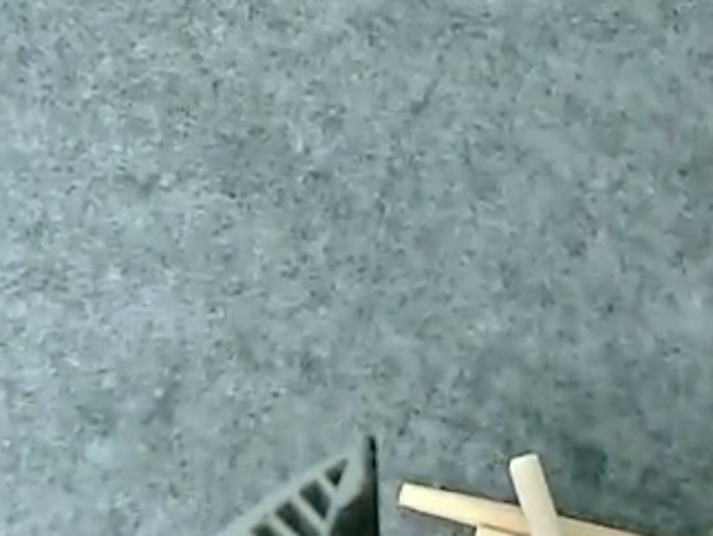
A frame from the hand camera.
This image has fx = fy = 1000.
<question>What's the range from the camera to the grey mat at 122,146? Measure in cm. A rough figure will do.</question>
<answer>The camera is 18 centimetres from the grey mat at 122,146.</answer>
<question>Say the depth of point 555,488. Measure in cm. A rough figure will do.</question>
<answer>It's roughly 17 centimetres from the lens.</answer>
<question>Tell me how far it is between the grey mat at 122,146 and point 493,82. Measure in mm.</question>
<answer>Somewhere around 64 millimetres.</answer>
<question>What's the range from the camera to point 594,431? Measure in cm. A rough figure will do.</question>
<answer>I'd estimate 17 centimetres.</answer>
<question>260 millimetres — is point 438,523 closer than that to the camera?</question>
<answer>Yes</answer>
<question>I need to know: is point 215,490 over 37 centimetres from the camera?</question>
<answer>No</answer>
